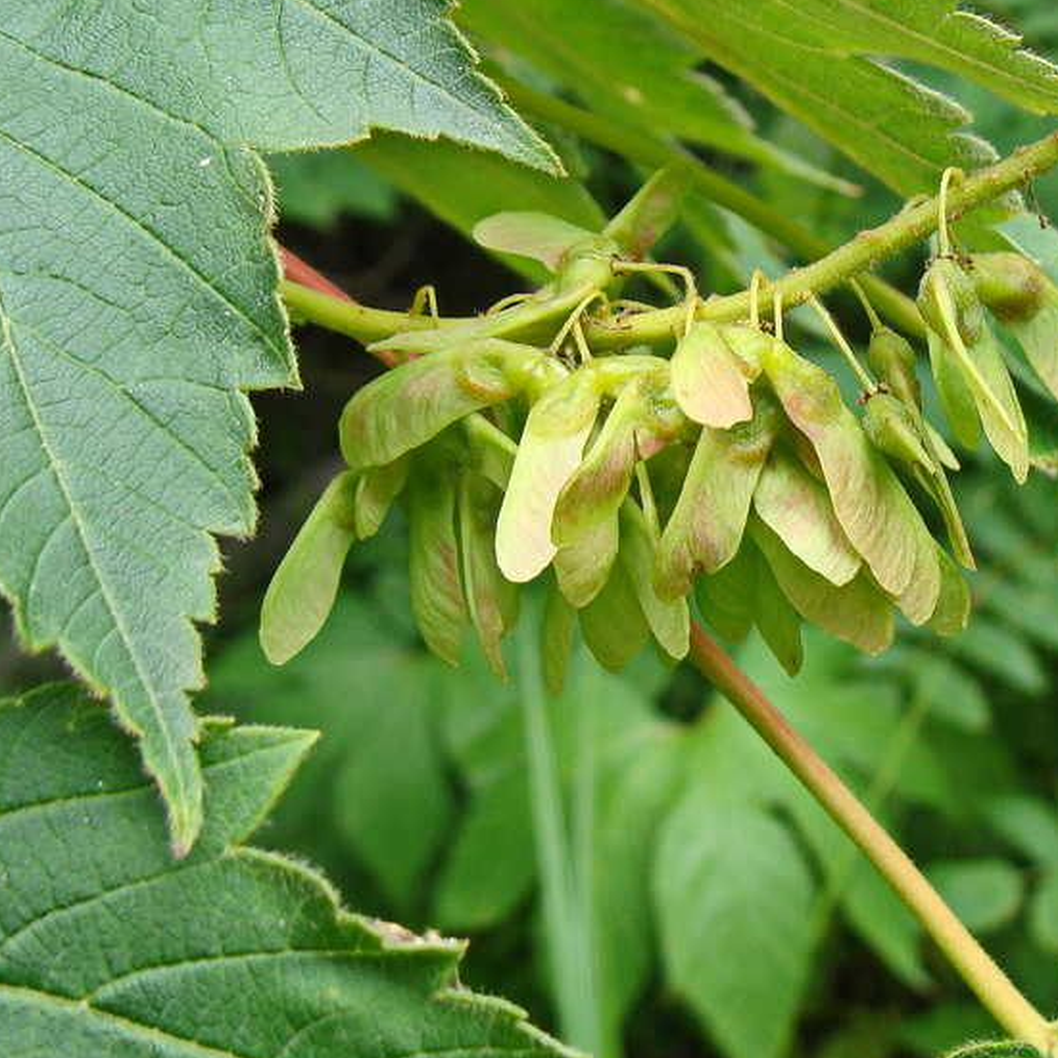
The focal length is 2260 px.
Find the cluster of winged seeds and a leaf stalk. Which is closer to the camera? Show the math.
Cluster of winged seeds: pixel (692, 471), depth ≈ 19.5 cm
Leaf stalk: pixel (876, 847), depth ≈ 21.6 cm
Comparison: 19.5 < 21.6
Closer: cluster of winged seeds
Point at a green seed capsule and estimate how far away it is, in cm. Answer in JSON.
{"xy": [861, 486], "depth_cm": 19.5}
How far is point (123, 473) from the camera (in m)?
0.184
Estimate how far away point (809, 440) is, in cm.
19.7
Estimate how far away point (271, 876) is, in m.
0.194
